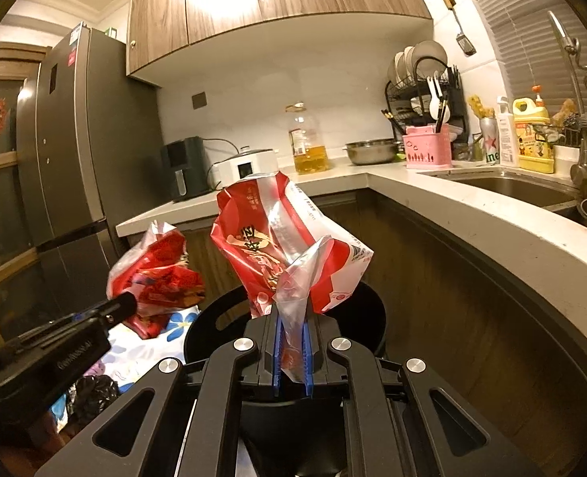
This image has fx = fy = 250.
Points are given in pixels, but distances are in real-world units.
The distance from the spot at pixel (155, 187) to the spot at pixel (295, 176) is 75.5 cm.
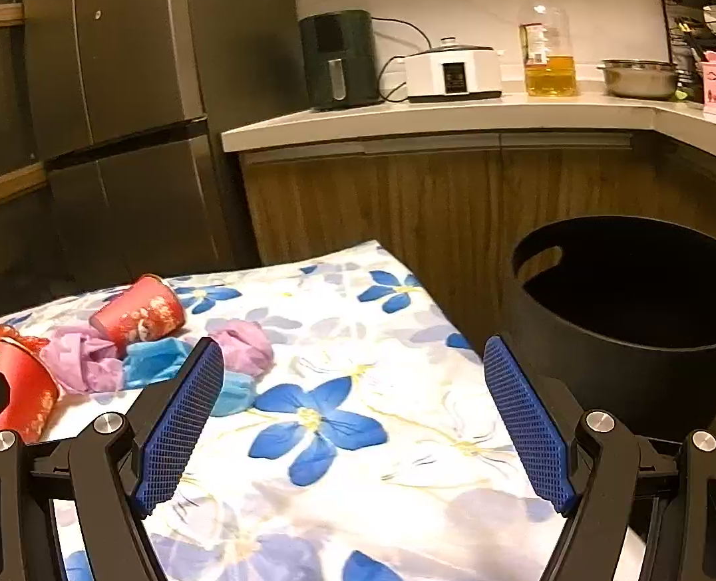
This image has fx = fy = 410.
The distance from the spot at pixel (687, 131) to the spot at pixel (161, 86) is 104.5 cm.
